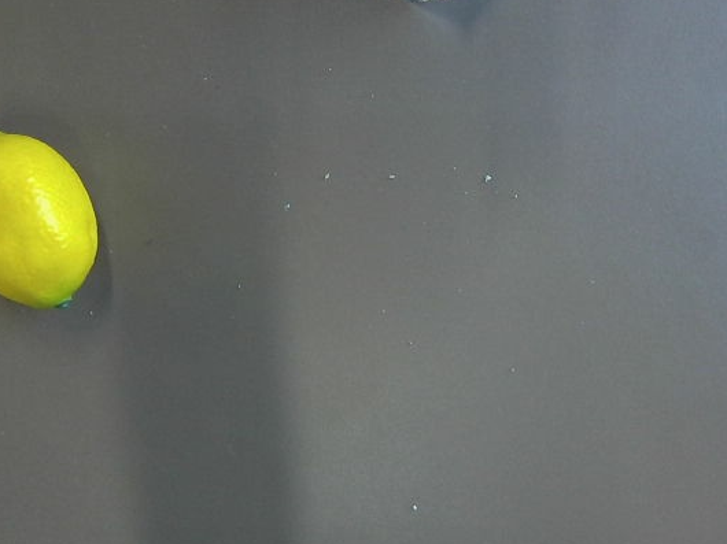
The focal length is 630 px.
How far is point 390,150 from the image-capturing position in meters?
0.34

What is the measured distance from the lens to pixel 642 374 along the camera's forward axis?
354mm

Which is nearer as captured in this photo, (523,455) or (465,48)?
(465,48)

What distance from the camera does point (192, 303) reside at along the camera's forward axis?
1.159 ft

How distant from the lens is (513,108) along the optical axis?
0.34 m

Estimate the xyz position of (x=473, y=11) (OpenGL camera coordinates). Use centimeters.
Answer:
(5.9, 13.8, -33.4)

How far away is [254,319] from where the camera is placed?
1.160ft

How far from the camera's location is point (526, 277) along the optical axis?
1.145ft

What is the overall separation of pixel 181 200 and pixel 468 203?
0.16 metres

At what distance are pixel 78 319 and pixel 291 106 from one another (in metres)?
0.17

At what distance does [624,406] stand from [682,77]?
0.18m

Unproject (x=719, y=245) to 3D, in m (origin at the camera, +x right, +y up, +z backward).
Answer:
(0.195, 0.014, -0.345)

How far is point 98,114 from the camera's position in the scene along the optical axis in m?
0.34

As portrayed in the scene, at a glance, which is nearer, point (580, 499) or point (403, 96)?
point (403, 96)

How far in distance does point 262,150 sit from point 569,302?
0.617 ft

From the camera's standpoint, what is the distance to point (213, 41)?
0.34 m

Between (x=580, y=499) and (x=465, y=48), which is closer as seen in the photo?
(x=465, y=48)

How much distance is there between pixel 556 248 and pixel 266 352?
0.17 meters

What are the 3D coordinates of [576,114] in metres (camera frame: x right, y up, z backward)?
(0.115, 0.085, -0.339)

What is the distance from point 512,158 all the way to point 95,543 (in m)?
0.32

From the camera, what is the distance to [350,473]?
0.36 metres
